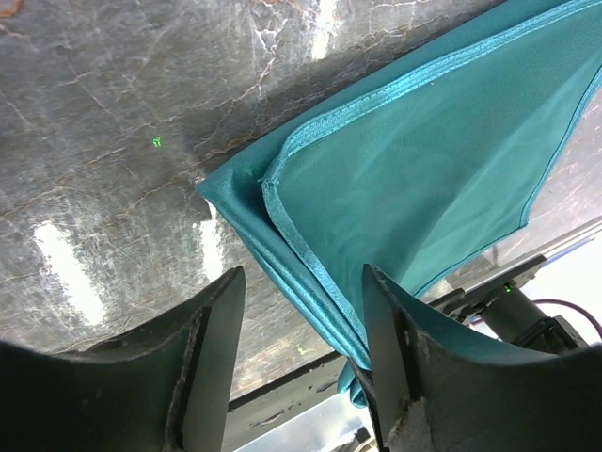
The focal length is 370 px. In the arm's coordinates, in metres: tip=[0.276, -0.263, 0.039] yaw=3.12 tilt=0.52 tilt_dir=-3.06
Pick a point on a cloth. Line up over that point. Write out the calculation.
Cloth: pixel (420, 165)
Spot straight below the gripper: (292, 259)
Error right in the picture ≈ 0.089 m
Error up in the picture ≈ 0.000 m
Picture right, in the arm's axes = (cos(yaw), sin(yaw)) = (cos(3.12), sin(3.12)) = (-1.000, 0.022)
Picture up, in the arm's axes = (-sin(yaw), cos(yaw)) = (-0.022, -1.000)
Move = error right × picture right + error up × picture up = 0.089 × (-1.000, 0.022) + 0.000 × (-0.022, -1.000) = (-0.089, 0.002) m
Target = tip + move = (0.276, -0.263) + (-0.089, 0.002) = (0.187, -0.261) m
Length of the move = √((-0.089)² + 0.002²) = 0.089 m
Lined up before the move (within 0.02 m)? 0.089 ≥ 0.02, so no
